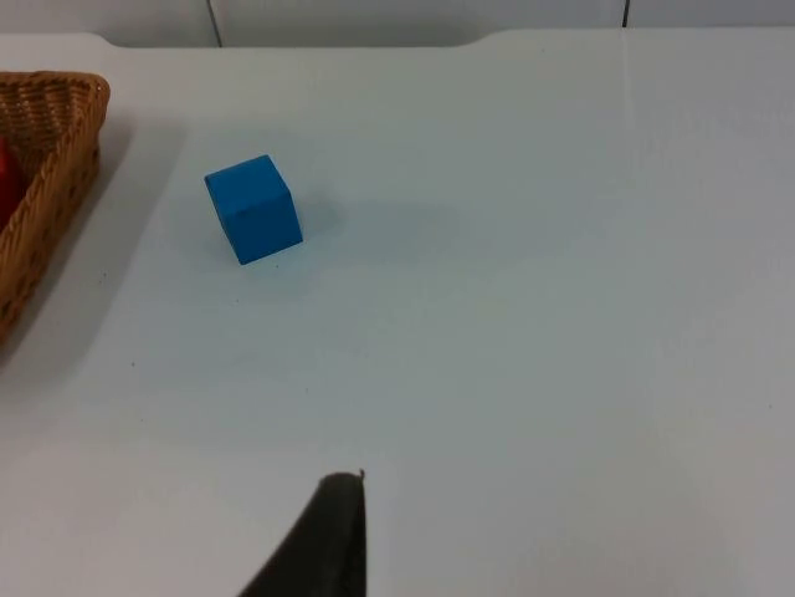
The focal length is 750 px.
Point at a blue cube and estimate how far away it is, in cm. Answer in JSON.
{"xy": [250, 193], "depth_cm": 52.8}
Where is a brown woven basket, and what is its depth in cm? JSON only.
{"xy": [51, 111], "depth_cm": 63.0}
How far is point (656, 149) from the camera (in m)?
0.598
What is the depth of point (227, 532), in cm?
42.2
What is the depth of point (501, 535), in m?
0.407
